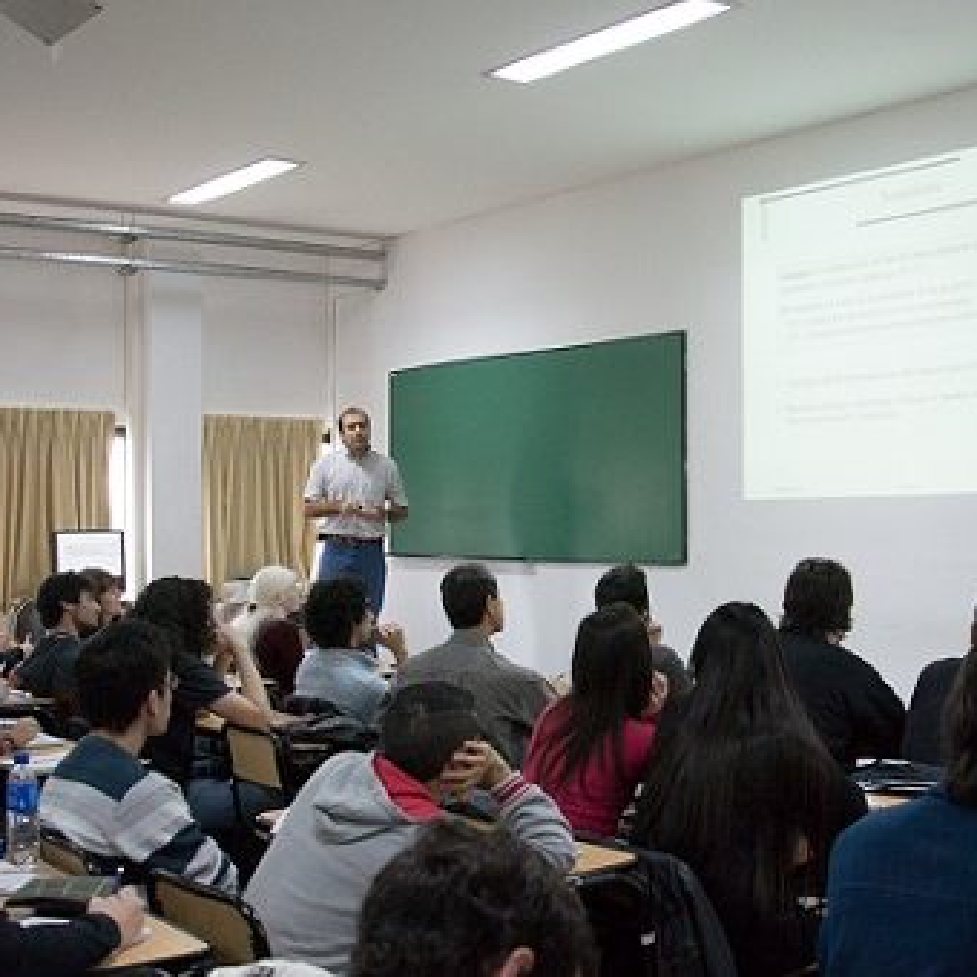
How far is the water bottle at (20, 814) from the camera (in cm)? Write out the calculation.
Endpoints: (23, 749), (21, 865)
Real size ≈ 26.8 cm
Size in pixels = sqrt((23 - 21)^2 + (865 - 749)^2) = 116 px
Focal length ≈ 1490 px
Depth = focal length * real size / size in pixels = 1490 * 26.8 / 116 = 344.2 cm
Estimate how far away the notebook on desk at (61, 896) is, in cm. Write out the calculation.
Endpoints: (8, 894), (109, 894)
Real size ≈ 18.6 cm
Size in pixels = 109 - 8 = 101 px
Depth = focal length * real size / size in pixels = 1490 * 18.6 / 101 = 274.4 cm
